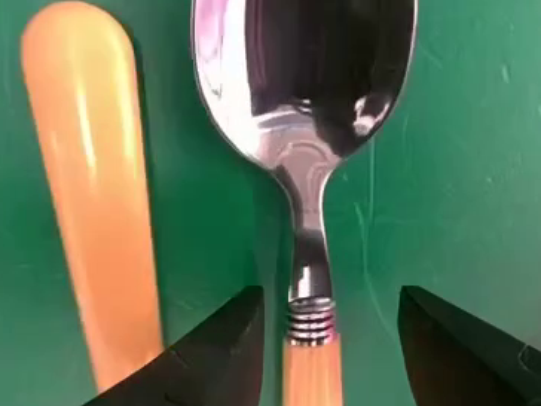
The distance from the gripper fingertips to the smooth orange-handled spoon near [308, 142] is what, in centimetres? No need to be exact.
=> 4 centimetres
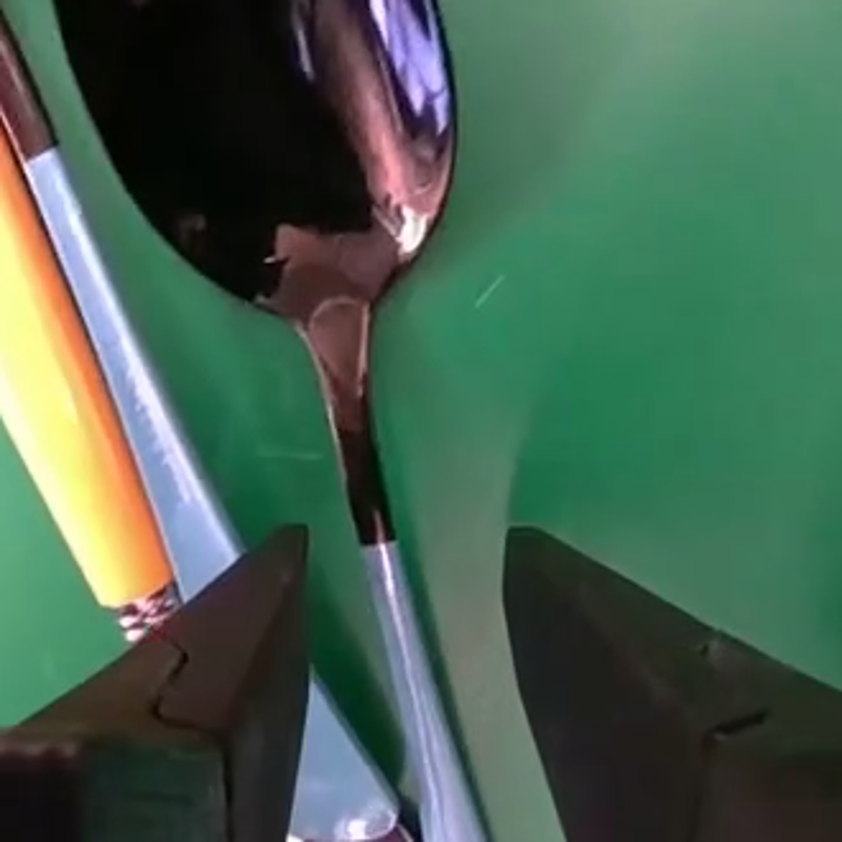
The distance from the gripper fingertips to the teal-handled dark-bowled spoon near [327, 230] is what, in centimetres? No need to be exact.
=> 4 centimetres
